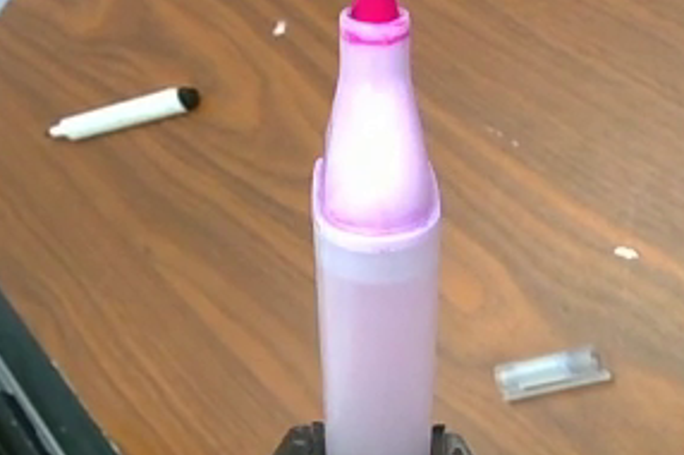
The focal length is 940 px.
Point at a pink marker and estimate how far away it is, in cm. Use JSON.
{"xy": [374, 180], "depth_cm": 9.7}
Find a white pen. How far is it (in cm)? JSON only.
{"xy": [171, 101], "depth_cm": 50.4}
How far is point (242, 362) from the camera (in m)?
0.449
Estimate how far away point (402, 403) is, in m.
0.115
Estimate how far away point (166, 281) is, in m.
0.486
